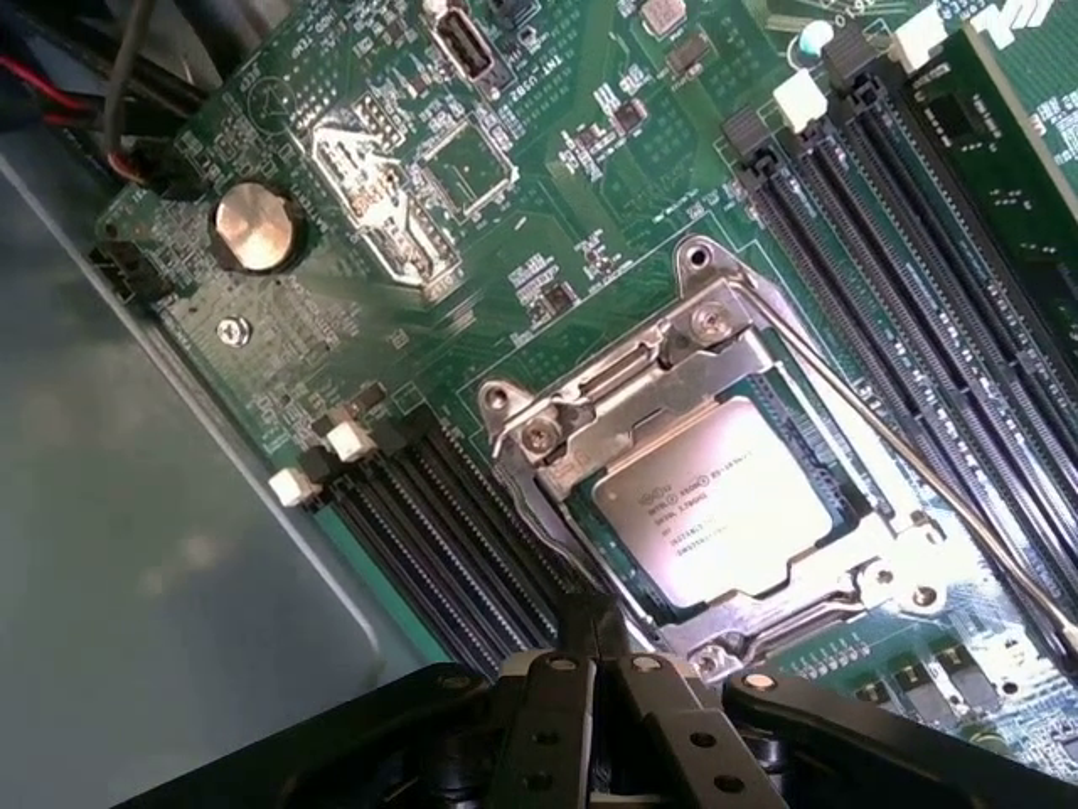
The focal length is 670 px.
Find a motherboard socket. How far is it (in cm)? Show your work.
Position in the image: (741, 489)
Endpoints: (614, 345), (819, 630)
Apparent span = √((819 - 614)² + (630 - 345)²) = 351 px
Real span ≈ 8.3 cm
Distance from the camera = focal length × real span / apparent span = 670 × 8.3 / 351 = 15.8 cm
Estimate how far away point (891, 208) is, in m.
0.131
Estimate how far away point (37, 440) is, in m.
0.132
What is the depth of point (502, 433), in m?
0.158
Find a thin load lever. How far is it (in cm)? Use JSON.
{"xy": [910, 455], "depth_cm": 14.4}
